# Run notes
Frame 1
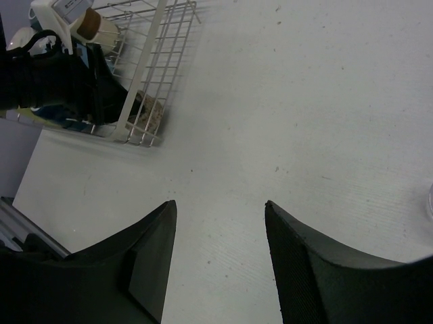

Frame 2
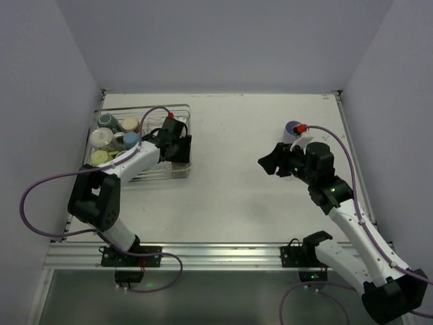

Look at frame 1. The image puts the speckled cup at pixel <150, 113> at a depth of 43.3 cm.
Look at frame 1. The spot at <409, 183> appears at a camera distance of 28.3 cm.
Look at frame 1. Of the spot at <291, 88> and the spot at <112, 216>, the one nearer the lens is the spot at <291, 88>.
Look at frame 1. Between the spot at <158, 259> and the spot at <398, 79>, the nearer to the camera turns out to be the spot at <158, 259>.
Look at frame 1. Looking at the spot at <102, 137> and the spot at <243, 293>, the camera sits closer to the spot at <243, 293>.
